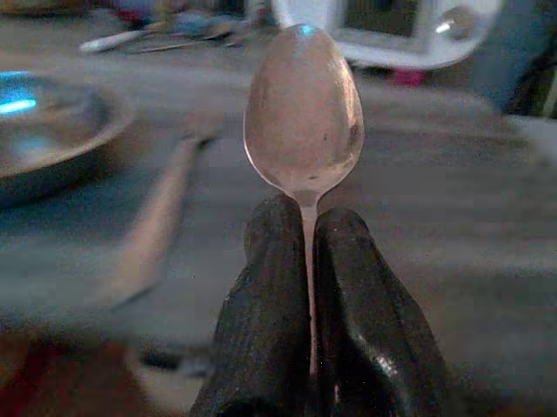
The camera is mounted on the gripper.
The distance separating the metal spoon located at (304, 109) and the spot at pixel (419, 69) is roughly 35.4 cm.
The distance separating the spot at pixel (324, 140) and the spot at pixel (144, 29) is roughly 45.2 cm.
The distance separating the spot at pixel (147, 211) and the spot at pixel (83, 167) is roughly 4.1 cm.
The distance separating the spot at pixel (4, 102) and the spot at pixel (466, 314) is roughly 27.6 cm.
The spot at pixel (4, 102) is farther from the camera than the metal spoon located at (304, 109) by 9.4 cm.
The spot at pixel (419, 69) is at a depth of 41.1 cm.
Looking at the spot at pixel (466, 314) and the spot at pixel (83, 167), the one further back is the spot at pixel (83, 167).
